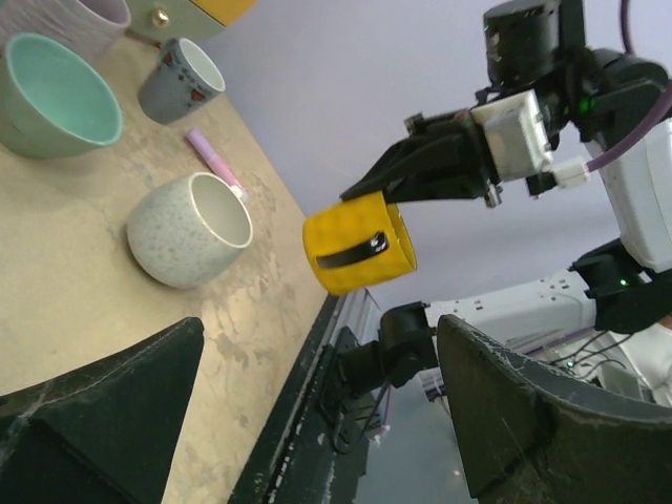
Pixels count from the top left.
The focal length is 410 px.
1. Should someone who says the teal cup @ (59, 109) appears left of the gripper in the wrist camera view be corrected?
No.
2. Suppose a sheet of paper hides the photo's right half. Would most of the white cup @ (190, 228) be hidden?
No.
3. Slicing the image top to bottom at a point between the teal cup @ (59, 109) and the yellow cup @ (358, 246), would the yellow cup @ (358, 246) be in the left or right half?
Right.
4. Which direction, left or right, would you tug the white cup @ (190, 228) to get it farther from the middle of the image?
Left.
